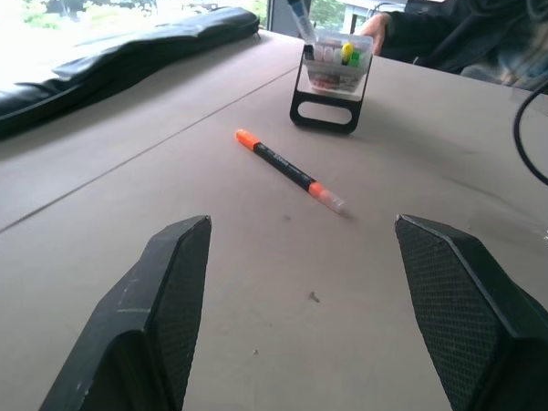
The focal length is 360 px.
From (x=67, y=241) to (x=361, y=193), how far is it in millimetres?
218

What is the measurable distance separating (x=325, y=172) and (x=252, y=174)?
6.5 centimetres

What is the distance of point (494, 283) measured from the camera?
66mm

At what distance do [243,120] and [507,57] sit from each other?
0.75 metres

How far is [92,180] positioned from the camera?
0.28 m

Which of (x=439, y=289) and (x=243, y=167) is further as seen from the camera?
(x=243, y=167)

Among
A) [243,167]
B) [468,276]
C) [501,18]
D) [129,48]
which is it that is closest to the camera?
[468,276]

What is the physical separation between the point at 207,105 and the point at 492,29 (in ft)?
2.52

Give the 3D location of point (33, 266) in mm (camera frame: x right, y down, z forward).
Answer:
(-141, 36, 205)

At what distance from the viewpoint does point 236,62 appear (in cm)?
54.4

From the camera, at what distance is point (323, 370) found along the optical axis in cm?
17.3

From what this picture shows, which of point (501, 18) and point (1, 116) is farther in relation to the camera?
point (501, 18)

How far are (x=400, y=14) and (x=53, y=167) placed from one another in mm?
803

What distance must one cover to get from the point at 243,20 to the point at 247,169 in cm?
43.6

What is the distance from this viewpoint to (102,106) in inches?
15.03

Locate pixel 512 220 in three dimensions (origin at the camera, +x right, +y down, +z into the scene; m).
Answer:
(0.190, 0.012, 0.285)

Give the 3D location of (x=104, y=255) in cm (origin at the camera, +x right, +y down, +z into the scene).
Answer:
(-10.4, 3.1, 21.7)

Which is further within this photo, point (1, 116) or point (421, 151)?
point (421, 151)

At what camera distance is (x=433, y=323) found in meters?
0.08

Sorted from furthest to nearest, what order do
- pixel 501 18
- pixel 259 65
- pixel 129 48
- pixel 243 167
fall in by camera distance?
pixel 501 18 > pixel 259 65 > pixel 129 48 > pixel 243 167

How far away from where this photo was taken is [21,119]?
0.30 metres

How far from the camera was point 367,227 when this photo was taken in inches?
10.34

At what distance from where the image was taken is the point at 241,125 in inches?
14.79
